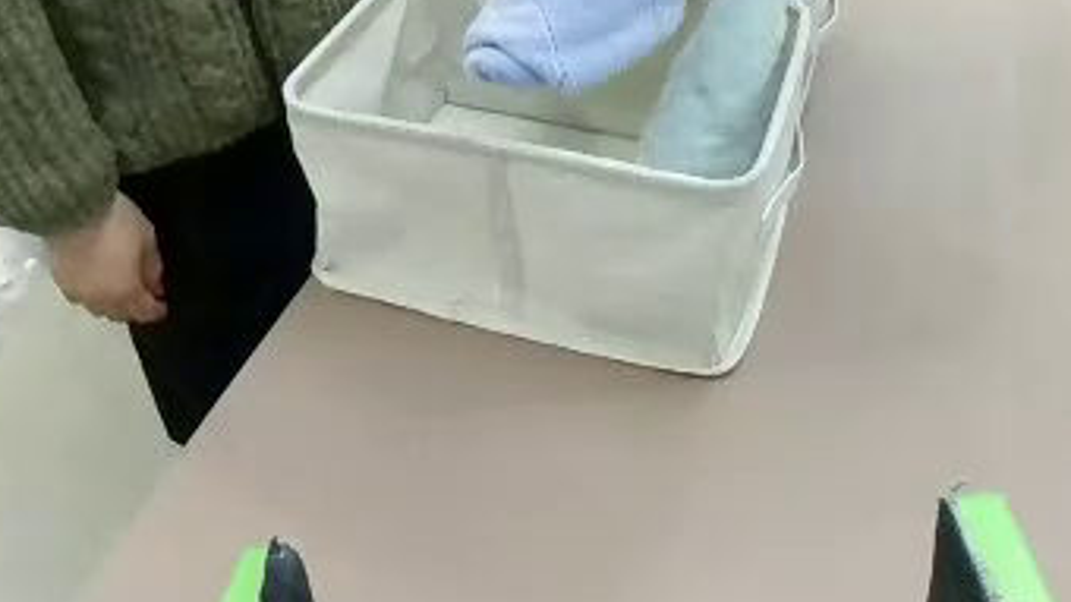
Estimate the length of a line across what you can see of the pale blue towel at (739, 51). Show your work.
True size ≈ 5.2 cm
Edges: (695, 32), (776, 68)
Size in the image = √((776 - 695)² + (68 - 32)²) = 89 px
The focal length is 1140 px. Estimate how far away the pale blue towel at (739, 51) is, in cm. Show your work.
Depth = focal length × true size / size in the image = 1140 × 5.2 / 89 = 66.6 cm
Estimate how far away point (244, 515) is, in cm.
59.0
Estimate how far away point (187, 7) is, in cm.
70.7
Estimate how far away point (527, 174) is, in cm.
60.6
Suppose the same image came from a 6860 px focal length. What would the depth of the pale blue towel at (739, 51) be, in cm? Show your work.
Depth = focal length × true size / size in the image = 6860 × 5.2 / 89 = 400.8 cm
